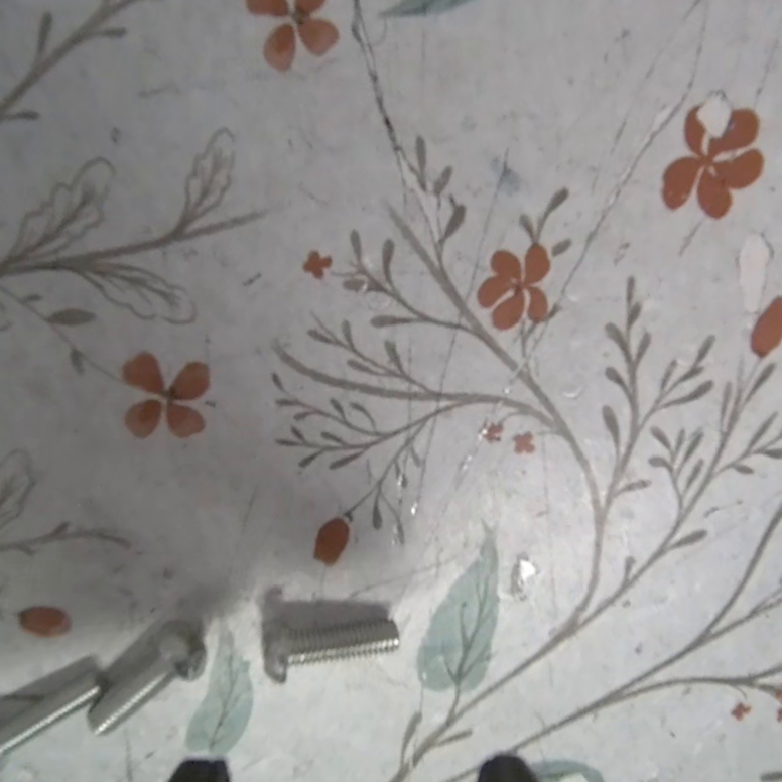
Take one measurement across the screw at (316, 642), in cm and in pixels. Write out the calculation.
Real size ≈ 2.3 cm
Opposite edges: (264, 657), (391, 621)
Size in pixels = √((391 − 264)² + (657 − 621)²) = 132 px
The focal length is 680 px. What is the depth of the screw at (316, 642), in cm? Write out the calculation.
Depth = focal length × real size / size in pixels = 680 × 2.3 / 132 = 11.8 cm
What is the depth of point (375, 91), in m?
0.099
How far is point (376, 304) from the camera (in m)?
0.106
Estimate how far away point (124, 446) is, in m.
0.106
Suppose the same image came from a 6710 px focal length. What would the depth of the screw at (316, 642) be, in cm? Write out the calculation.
Depth = focal length × real size / size in pixels = 6710 × 2.3 / 132 = 116.9 cm
